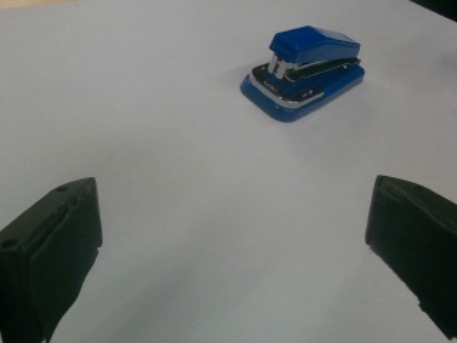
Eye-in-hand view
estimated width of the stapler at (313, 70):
99 mm
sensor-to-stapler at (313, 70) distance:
257 mm
